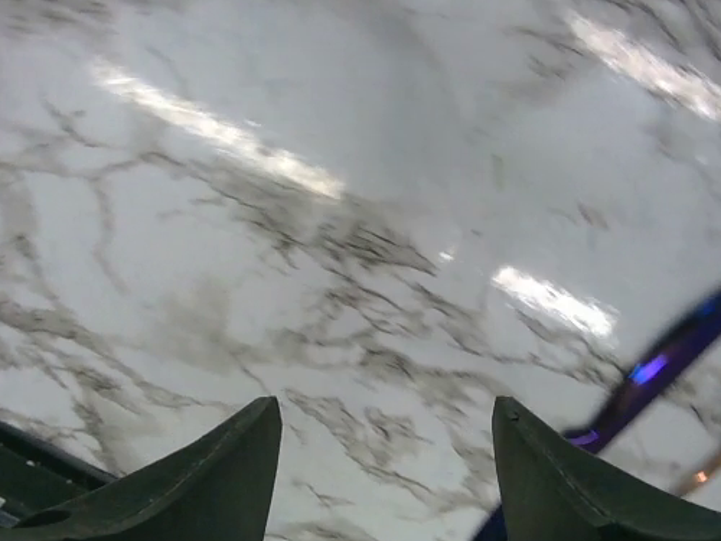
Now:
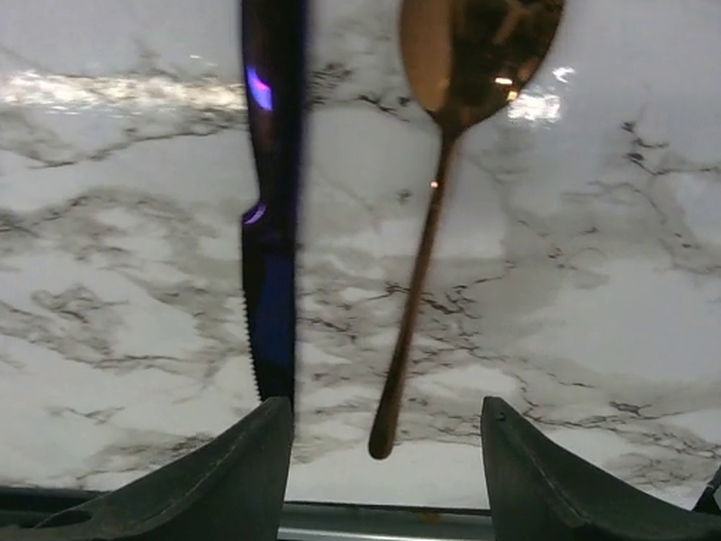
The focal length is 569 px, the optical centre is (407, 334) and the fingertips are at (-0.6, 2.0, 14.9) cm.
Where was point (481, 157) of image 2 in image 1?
out of view
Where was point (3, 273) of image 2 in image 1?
[362, 387]
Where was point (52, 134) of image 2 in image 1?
[482, 335]
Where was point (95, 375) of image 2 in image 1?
[356, 474]
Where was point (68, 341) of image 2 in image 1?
[361, 444]
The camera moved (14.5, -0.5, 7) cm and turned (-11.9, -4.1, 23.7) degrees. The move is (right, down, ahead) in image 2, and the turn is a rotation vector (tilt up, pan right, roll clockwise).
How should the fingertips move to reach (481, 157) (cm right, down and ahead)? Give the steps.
Match in image 1: out of view, so can't triangulate
Estimated depth ≈ 17.2 cm
Right of the camera = (x - centre x) × depth / focal length = (481 - 407) × 17.2 / 569 = 2.2 cm
Down from the camera = (y - centre y) × depth / focal length = (157 - 334) × 17.2 / 569 = -5.4 cm
Offset = (right, down, depth) - fingertips = (2.2, -5.4, 17.2) - (-0.6, 2.0, 14.9) = (2.8, -7.4, 2.3) cm
Is that point where the fingertips would close? no
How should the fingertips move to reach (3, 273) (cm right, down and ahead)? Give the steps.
Match in image 1: (362, 387)
Lens distortion: small
Without the rotation = (362, 387) rotated by (11.9, 4.1, -23.7) degrees = (403, 277)
Shift in x = 403 - 3 = 400 px
Pixels from centre = 403 - 407 = -4 px
Depth = (focal length × move right - pixels from centre × move ahead) / shift = (569 × 14.5 - (-4) × 7) / 400 = (8250.5 - (-28)) / 400 = 8278.5 / 400 = 20.7 cm
Right of the camera ≈ -14.9 cm
Down from the camera ≈ -2.3 cm
Offset = (right, down, depth) - fingertips = (-14.9, -2.3, 20.7) - (-0.6, 2.0, 14.9) = (-14.3, -4.3, 5.8) cm
Is that point where the fingertips would close? no
